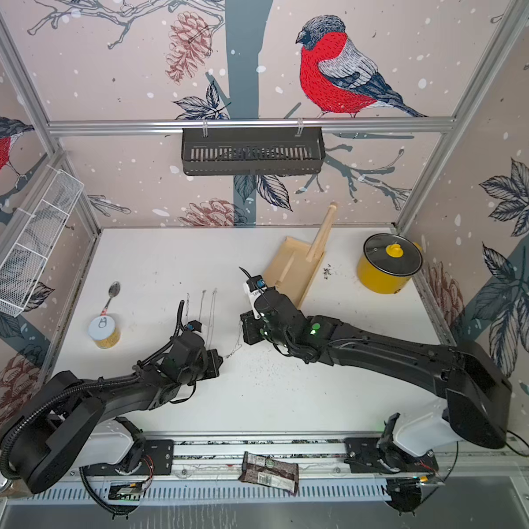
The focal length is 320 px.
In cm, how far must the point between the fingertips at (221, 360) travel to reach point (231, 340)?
7.0
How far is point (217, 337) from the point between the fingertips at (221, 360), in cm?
8.3
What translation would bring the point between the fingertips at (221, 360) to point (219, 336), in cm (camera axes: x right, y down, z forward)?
-0.7, -5.0, 6.6
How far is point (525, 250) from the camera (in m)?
0.702
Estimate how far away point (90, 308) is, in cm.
101.8
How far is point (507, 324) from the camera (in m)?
0.766
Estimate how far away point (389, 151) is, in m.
1.030
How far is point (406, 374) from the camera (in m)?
0.482
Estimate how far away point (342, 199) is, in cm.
119.7
